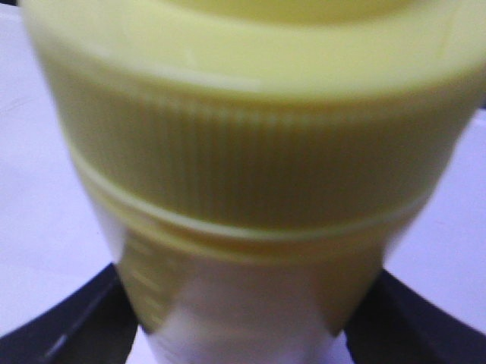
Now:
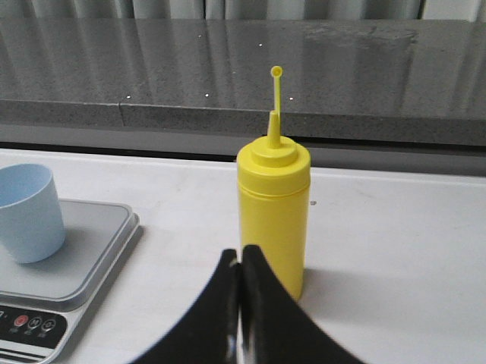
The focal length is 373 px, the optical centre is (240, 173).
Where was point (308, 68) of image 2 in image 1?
out of view
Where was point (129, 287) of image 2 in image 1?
out of view
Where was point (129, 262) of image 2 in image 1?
out of view
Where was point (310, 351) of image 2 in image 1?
on the gripper
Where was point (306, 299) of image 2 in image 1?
out of view
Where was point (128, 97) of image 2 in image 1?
out of view
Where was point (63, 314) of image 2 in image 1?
out of view
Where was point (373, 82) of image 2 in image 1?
out of view
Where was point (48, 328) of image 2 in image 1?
out of view
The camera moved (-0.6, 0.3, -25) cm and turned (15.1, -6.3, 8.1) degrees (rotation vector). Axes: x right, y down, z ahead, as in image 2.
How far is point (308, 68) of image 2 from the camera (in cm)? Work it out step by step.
In image 1: out of view, so can't triangulate
Depth: about 69.4 cm
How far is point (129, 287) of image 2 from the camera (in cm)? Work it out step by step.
In image 1: out of view, so can't triangulate
Depth: about 40.2 cm
